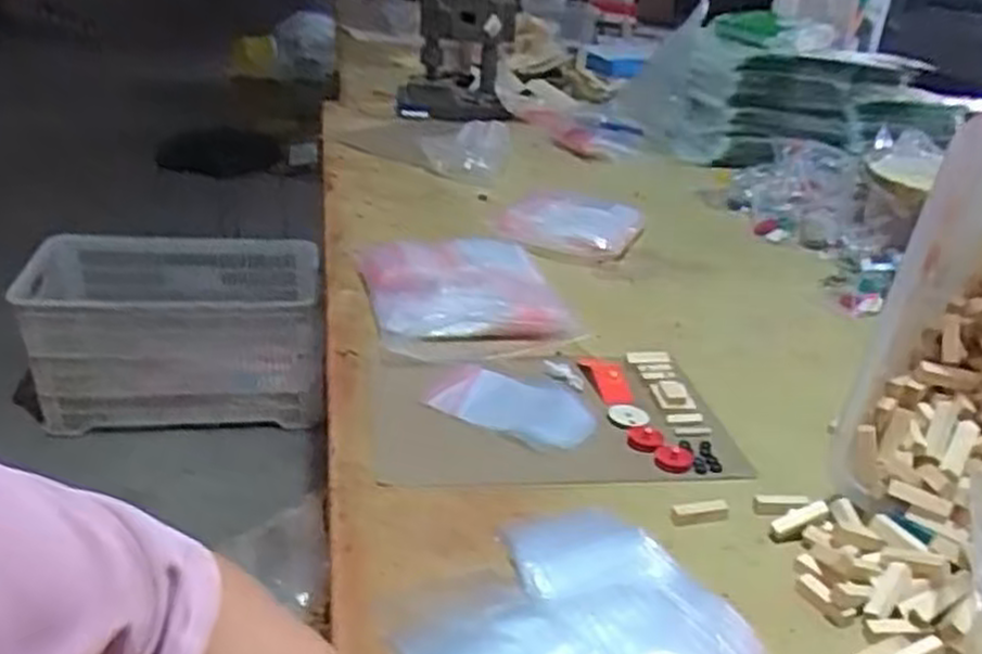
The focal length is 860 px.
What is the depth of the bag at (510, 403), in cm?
73.2
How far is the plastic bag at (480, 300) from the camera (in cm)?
88.2
